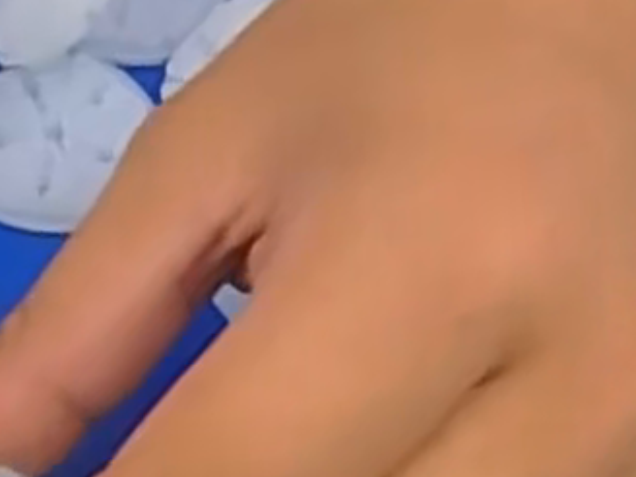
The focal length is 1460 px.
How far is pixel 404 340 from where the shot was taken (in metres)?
0.160

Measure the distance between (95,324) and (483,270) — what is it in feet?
0.193

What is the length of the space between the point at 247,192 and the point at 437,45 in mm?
32

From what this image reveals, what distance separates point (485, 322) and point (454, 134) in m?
0.024

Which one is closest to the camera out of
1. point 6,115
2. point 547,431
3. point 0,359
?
point 547,431

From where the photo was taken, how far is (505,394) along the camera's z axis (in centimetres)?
16.6

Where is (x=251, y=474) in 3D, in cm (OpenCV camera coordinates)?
(-0.7, 2.5, 15.5)

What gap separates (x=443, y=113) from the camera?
0.176m

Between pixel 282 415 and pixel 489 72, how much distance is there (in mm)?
51

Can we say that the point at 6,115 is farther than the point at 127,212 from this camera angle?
Yes

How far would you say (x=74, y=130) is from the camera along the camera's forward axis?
0.289 metres

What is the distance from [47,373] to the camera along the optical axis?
0.193 metres

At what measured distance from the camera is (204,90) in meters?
0.206

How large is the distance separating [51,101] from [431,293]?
150mm

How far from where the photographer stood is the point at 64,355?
0.638 feet

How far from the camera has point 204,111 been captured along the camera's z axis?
20.2 centimetres

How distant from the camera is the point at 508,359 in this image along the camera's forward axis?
165 millimetres

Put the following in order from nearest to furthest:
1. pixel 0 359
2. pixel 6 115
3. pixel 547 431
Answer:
pixel 547 431
pixel 0 359
pixel 6 115

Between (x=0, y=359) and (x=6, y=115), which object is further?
(x=6, y=115)

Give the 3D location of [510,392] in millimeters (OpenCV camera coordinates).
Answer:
(22, 17, 166)

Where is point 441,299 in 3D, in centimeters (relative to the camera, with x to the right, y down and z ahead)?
(1.3, 0.7, 16.0)

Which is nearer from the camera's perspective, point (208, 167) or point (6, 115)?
point (208, 167)
